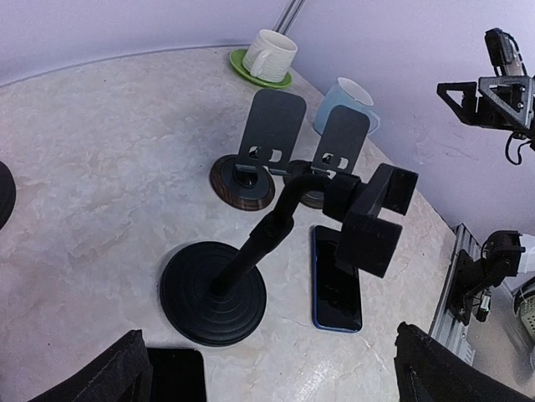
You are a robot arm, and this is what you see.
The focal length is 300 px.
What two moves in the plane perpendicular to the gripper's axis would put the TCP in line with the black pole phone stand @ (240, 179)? It's 0.037 m to the left and 0.057 m down.
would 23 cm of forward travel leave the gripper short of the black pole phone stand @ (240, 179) yep
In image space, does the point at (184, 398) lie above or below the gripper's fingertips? The point at (184, 398) appears below the gripper's fingertips in the image.
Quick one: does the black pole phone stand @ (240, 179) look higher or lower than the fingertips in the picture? In the picture, the black pole phone stand @ (240, 179) appears higher than the fingertips.
